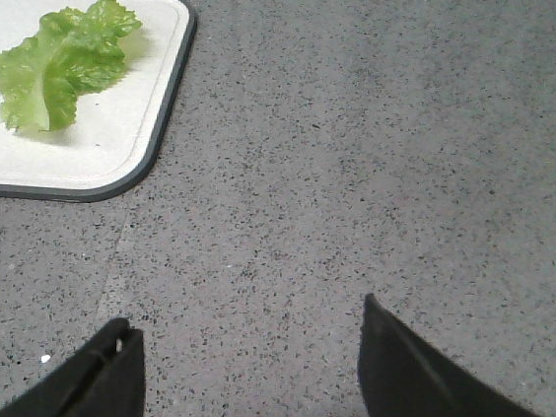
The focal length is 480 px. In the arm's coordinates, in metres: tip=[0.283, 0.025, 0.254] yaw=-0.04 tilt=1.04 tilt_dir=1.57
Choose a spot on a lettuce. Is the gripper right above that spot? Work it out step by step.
Lettuce: pixel (72, 58)
Where the gripper would land: below the picture
Gap right in the picture ≈ -0.144 m
Gap up in the picture ≈ 0.294 m
Picture right, in the arm's axes = (cos(yaw), sin(yaw)) = (cos(-0.04), sin(-0.04)) = (0.999, -0.040)
Picture up, in the arm's axes = (-sin(yaw), cos(yaw)) = (0.040, 0.999)
Move = gap right × picture right + gap up × picture up = -0.144 × (0.999, -0.040) + 0.294 × (0.040, 0.999) = (-0.132, 0.299) m
Goal = tip + move = (0.283, 0.025) + (-0.132, 0.299) = (0.151, 0.324) m
Distance to move = √((-0.132)² + 0.299²) = 0.327 m
Lined up (within 0.02 m)? 0.327 ≥ 0.02, so no
